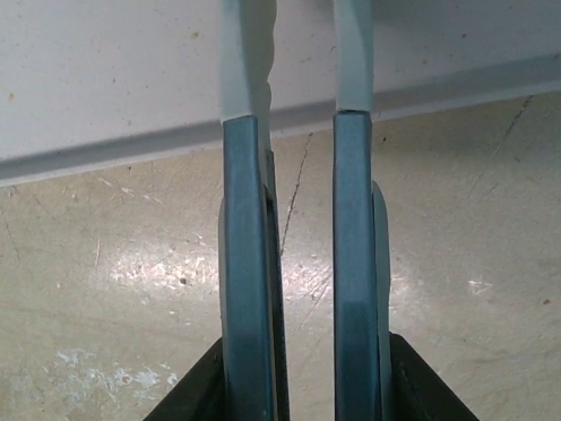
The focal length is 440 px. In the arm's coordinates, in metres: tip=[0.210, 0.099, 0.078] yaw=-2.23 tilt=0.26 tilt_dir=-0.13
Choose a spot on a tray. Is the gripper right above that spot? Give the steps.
Tray: pixel (80, 45)
Going straight down, the gripper lands at: (310, 357)
Gap right in the picture ≈ -0.092 m
Gap up in the picture ≈ 0.073 m
Picture right, in the arm's axes = (cos(yaw), sin(yaw)) = (cos(-2.23), sin(-2.23)) = (-0.612, -0.790)
Picture up, in the arm's axes = (-sin(yaw), cos(yaw)) = (0.790, -0.612)
Move = gap right × picture right + gap up × picture up = -0.092 × (-0.612, -0.790) + 0.073 × (0.790, -0.612) = (0.114, 0.028) m
New position = tip + move = (0.210, 0.099) + (0.114, 0.028) = (0.324, 0.127) m
Length of the move = √(0.114² + 0.028²) = 0.117 m
Lined up (within 0.02 m)? 0.117 ≥ 0.02, so no
